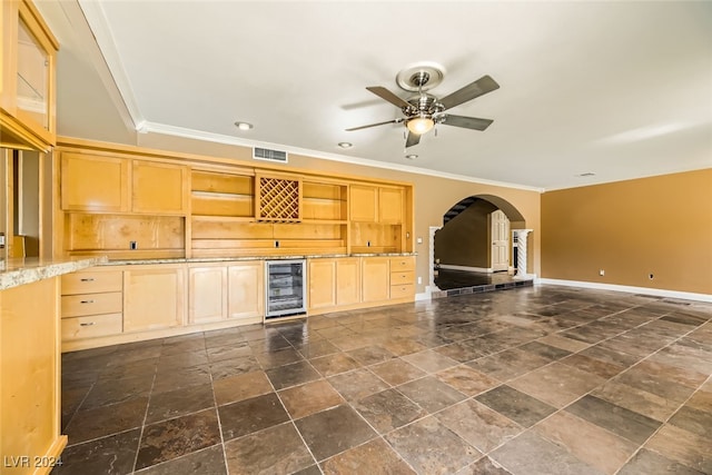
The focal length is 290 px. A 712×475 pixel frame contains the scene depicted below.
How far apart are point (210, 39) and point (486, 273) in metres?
9.75

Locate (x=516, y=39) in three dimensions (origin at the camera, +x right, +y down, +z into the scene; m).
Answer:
(1.17, -1.44, 2.09)

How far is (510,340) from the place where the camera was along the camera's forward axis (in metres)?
3.46

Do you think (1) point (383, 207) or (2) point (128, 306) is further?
(1) point (383, 207)

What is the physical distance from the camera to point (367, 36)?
6.81 feet

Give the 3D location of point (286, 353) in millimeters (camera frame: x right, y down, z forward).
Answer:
(-748, 1245, 3098)

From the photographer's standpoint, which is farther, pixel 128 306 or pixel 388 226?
pixel 388 226

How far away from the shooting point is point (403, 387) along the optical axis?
237 cm

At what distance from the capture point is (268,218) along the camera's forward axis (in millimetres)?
4422

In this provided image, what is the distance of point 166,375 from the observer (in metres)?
2.59

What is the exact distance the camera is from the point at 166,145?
12.6ft

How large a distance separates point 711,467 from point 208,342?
413 centimetres

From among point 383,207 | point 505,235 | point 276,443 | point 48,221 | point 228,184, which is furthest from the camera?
point 505,235

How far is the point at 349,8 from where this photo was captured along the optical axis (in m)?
1.83

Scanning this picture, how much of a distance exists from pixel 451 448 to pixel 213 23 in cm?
313

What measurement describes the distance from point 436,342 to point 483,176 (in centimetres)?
466

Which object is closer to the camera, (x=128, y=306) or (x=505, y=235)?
(x=128, y=306)

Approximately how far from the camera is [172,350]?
316cm

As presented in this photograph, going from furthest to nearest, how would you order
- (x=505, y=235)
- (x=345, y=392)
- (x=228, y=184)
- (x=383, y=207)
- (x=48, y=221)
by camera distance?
(x=505, y=235)
(x=383, y=207)
(x=228, y=184)
(x=48, y=221)
(x=345, y=392)

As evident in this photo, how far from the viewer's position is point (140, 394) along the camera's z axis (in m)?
2.28

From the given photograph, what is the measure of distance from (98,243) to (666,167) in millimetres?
9868

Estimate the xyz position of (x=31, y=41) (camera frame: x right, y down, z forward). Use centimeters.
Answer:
(-173, -105, 154)

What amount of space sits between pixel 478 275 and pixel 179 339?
27.2 ft
